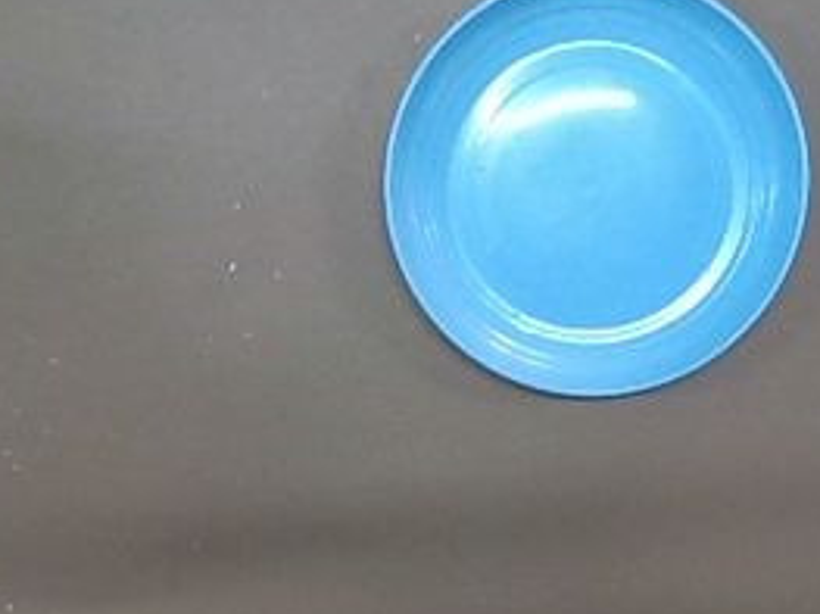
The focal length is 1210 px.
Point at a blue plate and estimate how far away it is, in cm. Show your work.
Position in the image: (593, 166)
Endpoints: (445, 333), (747, 31)
Apparent size = sqrt((747 - 445)**2 + (333 - 31)**2) = 427 px
Actual size ~ 19.8 cm
Depth = focal length * actual size / apparent size = 1210 * 19.8 / 427 = 56.1 cm
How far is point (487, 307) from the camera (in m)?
0.59
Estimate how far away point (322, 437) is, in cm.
61.4
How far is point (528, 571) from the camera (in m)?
0.62
